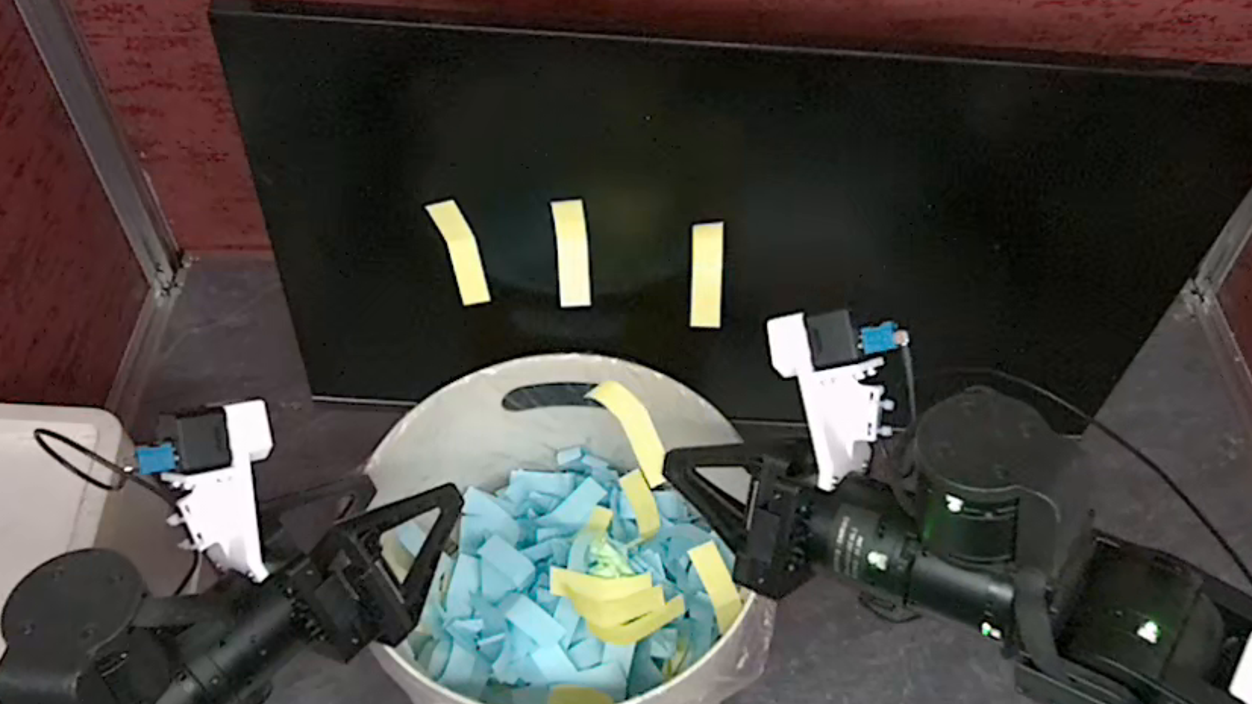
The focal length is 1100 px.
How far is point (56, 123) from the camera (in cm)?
107.1
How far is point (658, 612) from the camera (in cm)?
71.1
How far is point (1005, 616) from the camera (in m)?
0.503
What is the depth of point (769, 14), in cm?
101.6
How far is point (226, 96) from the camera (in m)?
0.628
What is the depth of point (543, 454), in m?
0.823
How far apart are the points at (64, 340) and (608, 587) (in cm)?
66.5
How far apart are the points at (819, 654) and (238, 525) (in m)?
0.550
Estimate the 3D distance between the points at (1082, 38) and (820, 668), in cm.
64.1
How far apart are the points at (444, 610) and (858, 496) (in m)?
0.332
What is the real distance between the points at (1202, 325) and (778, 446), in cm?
85.9
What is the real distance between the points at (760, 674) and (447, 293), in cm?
31.5
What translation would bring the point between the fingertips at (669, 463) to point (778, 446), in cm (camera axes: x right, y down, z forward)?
5.5, -1.4, -5.5
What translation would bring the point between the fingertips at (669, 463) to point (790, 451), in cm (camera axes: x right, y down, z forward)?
6.2, -1.2, -5.6
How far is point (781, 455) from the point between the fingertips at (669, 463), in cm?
8.5
